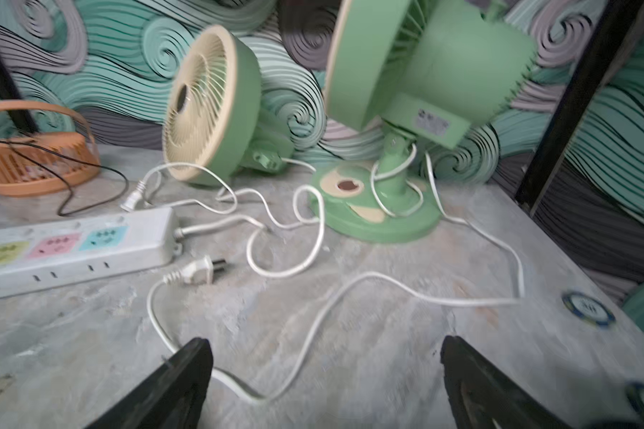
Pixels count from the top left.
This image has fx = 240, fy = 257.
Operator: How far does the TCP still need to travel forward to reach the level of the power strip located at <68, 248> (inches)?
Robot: 5.9
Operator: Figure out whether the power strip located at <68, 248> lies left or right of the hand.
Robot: left
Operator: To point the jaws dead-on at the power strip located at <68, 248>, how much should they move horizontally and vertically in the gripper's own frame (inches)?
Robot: left 10.8, down 2.4
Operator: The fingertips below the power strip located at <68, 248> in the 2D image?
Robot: yes
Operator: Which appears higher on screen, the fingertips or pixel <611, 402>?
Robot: the fingertips
